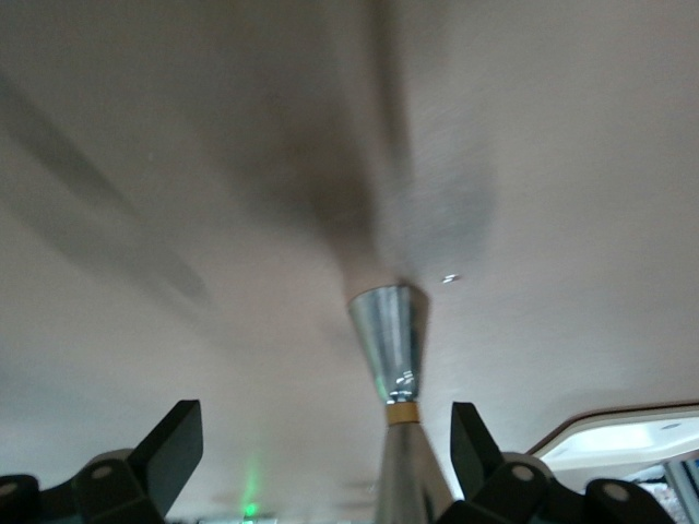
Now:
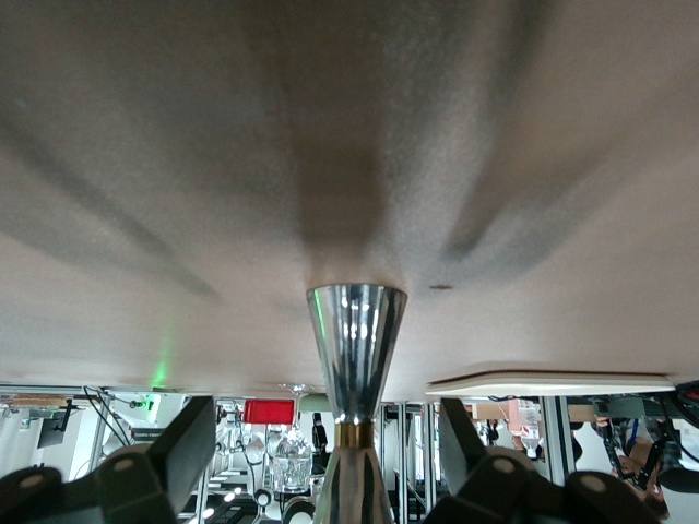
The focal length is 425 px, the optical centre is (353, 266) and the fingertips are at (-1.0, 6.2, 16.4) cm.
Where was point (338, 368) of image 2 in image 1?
[379, 360]
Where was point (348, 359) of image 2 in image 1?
[384, 348]
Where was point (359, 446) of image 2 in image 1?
[409, 421]
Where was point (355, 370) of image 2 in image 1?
[391, 355]
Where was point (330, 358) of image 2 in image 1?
[373, 356]
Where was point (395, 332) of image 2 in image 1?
[425, 331]
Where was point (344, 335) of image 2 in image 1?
[378, 329]
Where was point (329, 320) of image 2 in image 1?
[366, 323]
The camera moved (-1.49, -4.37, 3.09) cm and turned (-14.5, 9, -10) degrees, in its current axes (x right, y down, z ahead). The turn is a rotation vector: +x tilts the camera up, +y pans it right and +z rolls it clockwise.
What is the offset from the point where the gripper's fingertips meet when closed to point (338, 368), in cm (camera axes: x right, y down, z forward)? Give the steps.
Same point in image 1: (379, 360)
Lens distortion: small
With the camera's turn undone = (379, 360) rotated by (14.5, -9, 10) degrees = (305, 249)
Shift in y = 249 - 368 = -119 px
Pixels from centre = 249 - 266 = -17 px
Depth = (focal length · move down - pixels from centre · move ahead) / shift = (425 · (-4.37) - (-17) · 3.09) / (-119) = (-1857.25 - (-52.53)) / (-119) = -1804.72 / (-119) = 15.2 cm
Right of the camera = (x - centre x) · depth / focal length = (338 - 353) · 15.2 / 425 = -0.5 cm
Down from the camera = (y - centre y) · depth / focal length = (368 - 266) · 15.2 / 425 = 3.6 cm
Offset = (right, down, depth) - fingertips = (-0.5, 3.6, 15.2) - (-1.0, 6.2, 16.4) = (0.5, -2.6, -1.2) cm
Would the fingertips close on that exact spot? no
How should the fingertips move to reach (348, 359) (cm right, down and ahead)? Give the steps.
Same point in image 1: (384, 348)
Lens distortion: small
With the camera's turn undone = (384, 348) rotated by (14.5, -9, 10) degrees = (312, 238)
Shift in y = 238 - 359 = -121 px
Pixels from centre = 238 - 266 = -28 px
Depth = (focal length · move down - pixels from centre · move ahead) / shift = (425 · (-4.37) - (-28) · 3.09) / (-121) = (-1857.25 - (-86.52)) / (-121) = -1770.73 / (-121) = 14.6 cm
Right of the camera = (x - centre x) · depth / focal length = (348 - 353) · 14.6 / 425 = -0.2 cm
Down from the camera = (y - centre y) · depth / focal length = (359 - 266) · 14.6 / 425 = 3.2 cm
Offset = (right, down, depth) - fingertips = (-0.2, 3.2, 14.6) - (-1.0, 6.2, 16.4) = (0.8, -3.0, -1.8) cm
Would the fingertips close on that exact spot? no
